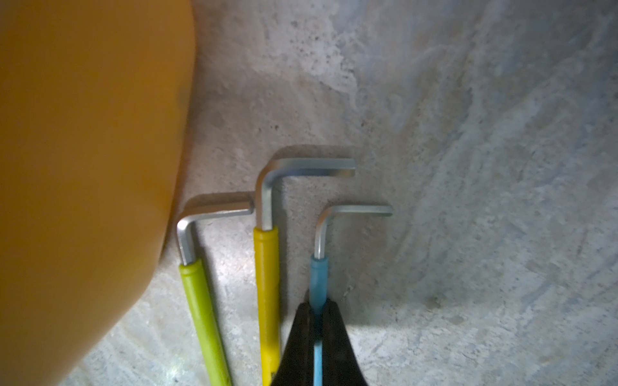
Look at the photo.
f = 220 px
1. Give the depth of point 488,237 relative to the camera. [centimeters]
9 centimeters
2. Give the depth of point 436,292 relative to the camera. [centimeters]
9 centimeters
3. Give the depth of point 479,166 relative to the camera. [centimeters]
8 centimeters
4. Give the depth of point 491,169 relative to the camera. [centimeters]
8 centimeters
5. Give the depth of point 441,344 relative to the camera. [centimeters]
10 centimeters
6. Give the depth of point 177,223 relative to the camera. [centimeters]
8 centimeters
